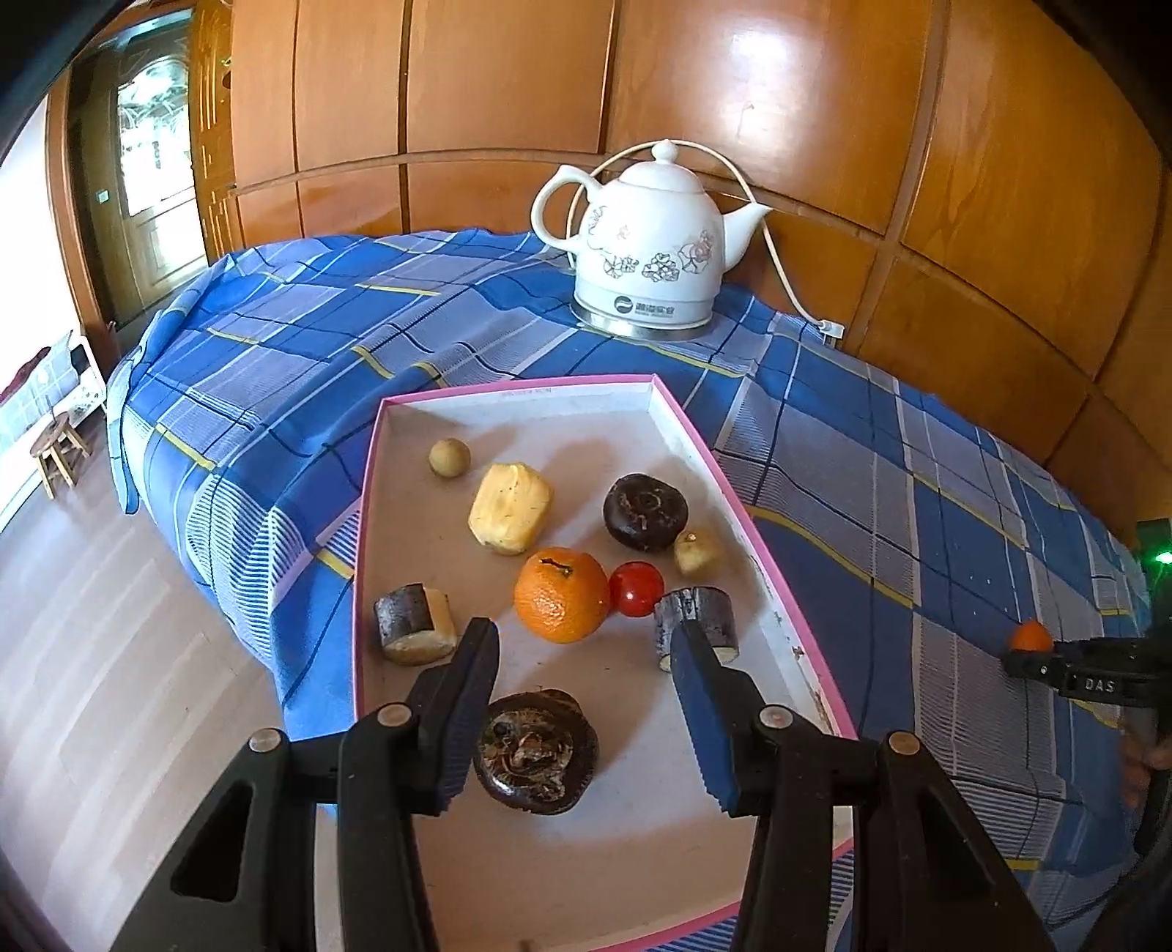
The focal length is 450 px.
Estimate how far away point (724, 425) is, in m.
0.317
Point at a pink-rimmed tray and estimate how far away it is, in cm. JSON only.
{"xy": [755, 546], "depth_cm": 21.0}
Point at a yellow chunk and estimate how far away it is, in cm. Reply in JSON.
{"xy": [511, 507], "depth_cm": 21.5}
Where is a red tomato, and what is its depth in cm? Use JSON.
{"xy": [636, 588], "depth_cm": 19.4}
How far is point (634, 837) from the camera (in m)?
0.141
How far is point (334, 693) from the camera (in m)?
0.180
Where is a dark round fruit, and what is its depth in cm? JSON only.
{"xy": [535, 751], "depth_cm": 14.0}
